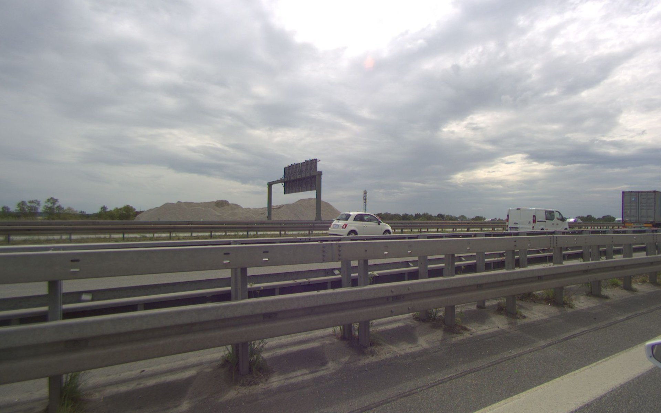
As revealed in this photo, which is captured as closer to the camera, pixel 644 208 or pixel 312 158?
pixel 644 208

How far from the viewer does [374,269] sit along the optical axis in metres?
4.81

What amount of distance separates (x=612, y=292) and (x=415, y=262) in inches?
189

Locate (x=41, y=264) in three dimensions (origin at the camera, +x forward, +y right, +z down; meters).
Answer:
(8.57, -7.38, 1.35)

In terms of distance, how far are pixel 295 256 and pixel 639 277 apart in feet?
29.1

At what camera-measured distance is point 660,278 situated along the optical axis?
25.8ft

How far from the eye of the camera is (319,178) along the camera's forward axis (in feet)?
144

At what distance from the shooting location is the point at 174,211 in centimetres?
7433

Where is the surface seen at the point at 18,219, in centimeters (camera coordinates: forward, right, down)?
(1398, -1297, 43)

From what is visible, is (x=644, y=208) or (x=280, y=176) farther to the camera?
(x=280, y=176)

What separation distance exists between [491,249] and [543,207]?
20.3m

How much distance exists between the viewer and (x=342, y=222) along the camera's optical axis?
53.6 ft

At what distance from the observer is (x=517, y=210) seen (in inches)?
797

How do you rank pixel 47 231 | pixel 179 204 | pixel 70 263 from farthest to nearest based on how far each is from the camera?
1. pixel 179 204
2. pixel 47 231
3. pixel 70 263

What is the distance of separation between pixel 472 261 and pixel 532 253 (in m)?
2.06

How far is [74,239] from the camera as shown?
49.3 ft

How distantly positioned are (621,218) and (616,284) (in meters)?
32.9

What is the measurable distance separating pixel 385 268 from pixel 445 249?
2.95ft

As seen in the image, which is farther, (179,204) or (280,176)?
(179,204)

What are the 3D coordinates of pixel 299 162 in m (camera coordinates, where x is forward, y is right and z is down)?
(49.10, -4.83, -6.48)

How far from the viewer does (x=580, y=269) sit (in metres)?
5.46

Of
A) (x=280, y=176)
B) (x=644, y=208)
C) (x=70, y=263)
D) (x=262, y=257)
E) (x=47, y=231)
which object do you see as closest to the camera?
(x=262, y=257)

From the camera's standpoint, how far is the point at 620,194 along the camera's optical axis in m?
32.3
